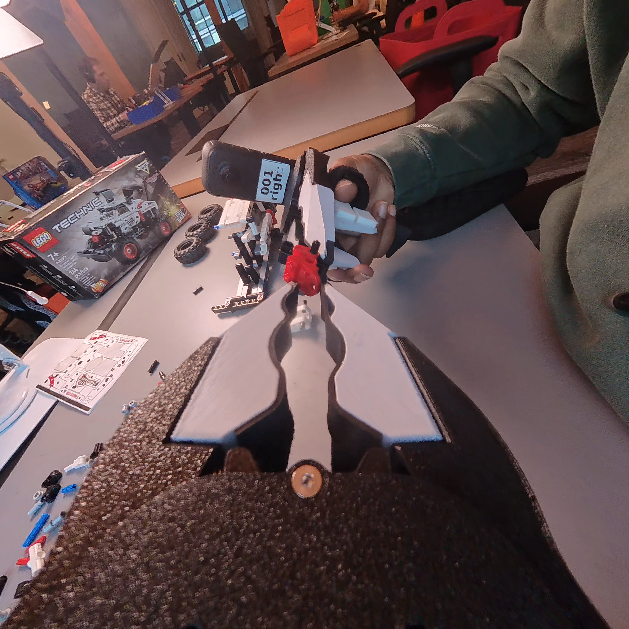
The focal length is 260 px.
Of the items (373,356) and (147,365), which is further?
(147,365)

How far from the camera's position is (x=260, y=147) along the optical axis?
0.67 m

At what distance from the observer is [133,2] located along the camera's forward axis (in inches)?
131.51

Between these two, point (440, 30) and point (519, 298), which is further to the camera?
point (440, 30)

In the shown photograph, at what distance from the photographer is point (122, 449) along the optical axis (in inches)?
2.40

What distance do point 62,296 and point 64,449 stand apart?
198.7 cm

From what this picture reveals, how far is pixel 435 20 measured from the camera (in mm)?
905

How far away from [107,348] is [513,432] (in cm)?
48.2

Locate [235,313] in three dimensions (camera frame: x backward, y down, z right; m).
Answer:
(-0.349, -0.001, -0.105)

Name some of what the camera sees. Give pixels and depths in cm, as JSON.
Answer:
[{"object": "sticker sheet", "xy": [91, 367], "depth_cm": 36.1}, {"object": "grey table", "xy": [442, 306], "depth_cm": 25.9}, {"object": "lego box", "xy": [91, 224], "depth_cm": 46.4}]

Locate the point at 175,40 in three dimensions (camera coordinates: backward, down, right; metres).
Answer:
(-3.681, -3.827, -1.945)

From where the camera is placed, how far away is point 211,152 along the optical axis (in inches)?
8.93

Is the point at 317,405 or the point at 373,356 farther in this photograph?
the point at 317,405

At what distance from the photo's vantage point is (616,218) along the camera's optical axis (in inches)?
6.28

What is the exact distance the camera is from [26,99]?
3.32m

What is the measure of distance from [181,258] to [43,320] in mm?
2121

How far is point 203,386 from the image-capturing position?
0.252 ft

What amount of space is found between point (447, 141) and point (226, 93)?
15.488 ft
